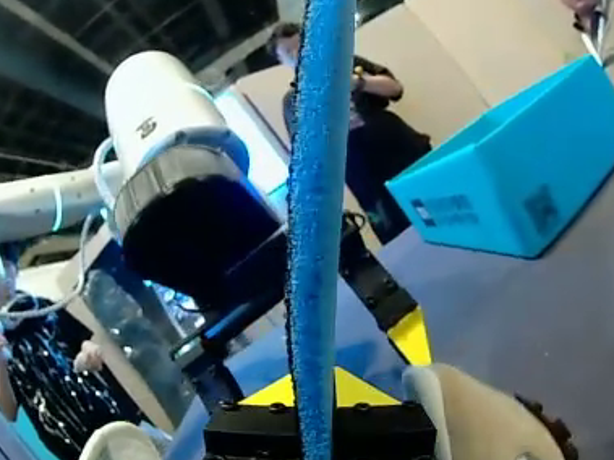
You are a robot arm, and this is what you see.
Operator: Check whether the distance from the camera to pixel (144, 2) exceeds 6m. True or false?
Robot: False.
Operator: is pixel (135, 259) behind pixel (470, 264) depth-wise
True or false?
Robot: False.
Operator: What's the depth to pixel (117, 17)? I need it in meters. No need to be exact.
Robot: 3.2m.
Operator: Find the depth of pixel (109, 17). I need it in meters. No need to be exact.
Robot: 3.1m.
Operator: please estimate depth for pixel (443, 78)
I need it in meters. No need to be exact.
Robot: 2.1m.
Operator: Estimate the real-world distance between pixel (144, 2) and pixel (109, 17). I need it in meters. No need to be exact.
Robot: 0.5m.
